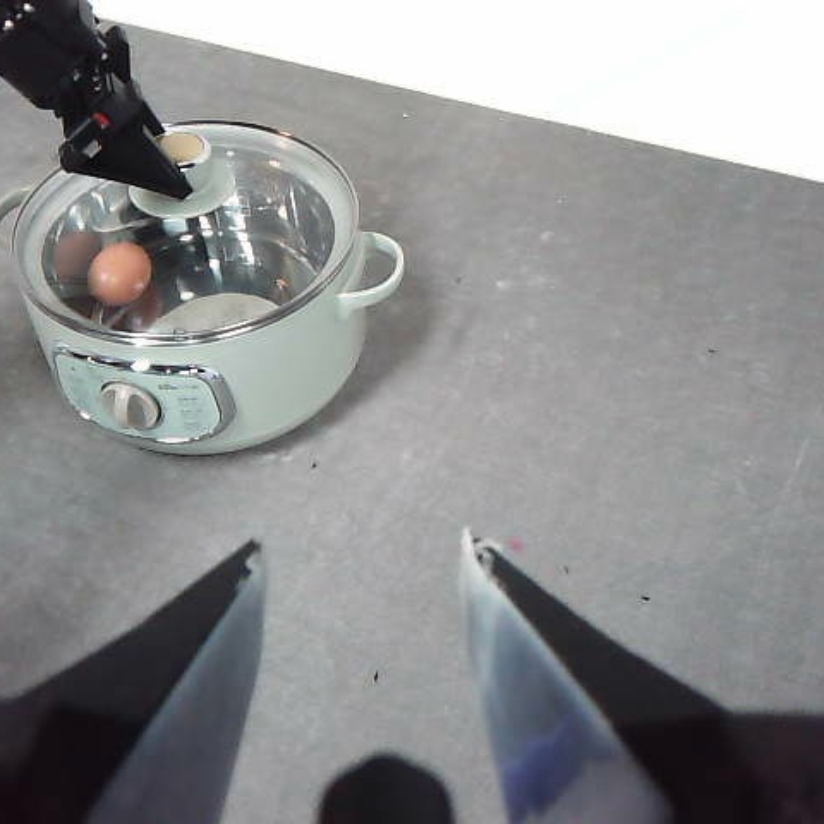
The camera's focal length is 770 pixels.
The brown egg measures 46mm across.
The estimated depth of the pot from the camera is 522mm.
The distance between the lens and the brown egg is 585mm.
